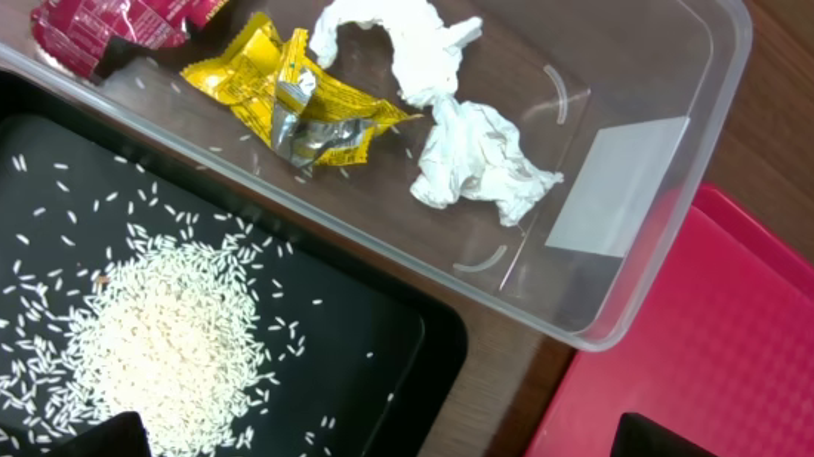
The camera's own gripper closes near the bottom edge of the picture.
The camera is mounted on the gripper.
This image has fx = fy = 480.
Question for the scene: gripper goes 100 millimetres ahead in its facing direction — is the red wrapper at pixel (76, 24) still beyond it?
yes
How far should I advance the hand so its fingertips are level with the yellow wrapper at pixel (315, 119) in mm?
179
Tell me the sideways offset of the red wrapper at pixel (76, 24) relative to the end effector. Report lengths in mm.
left 139
What lateral and vertical jog brings the TCP onto the line toward the yellow wrapper at pixel (315, 119) in mm?
left 34, up 33
Which one, up or down in the camera frame, makes the tool point straight at the red wrapper at pixel (76, 24)?
up
